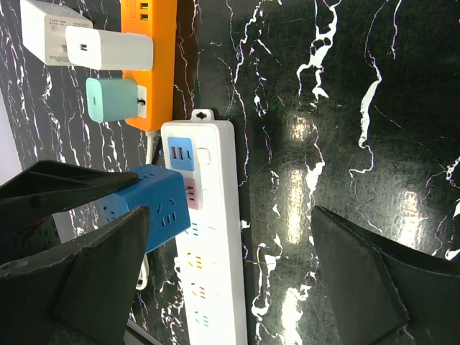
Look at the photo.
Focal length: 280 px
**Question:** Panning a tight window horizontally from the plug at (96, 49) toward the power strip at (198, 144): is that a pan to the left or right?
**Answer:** right

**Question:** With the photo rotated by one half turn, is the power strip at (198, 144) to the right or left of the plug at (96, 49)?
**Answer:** left

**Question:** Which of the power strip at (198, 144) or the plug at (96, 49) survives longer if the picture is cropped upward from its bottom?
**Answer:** the plug

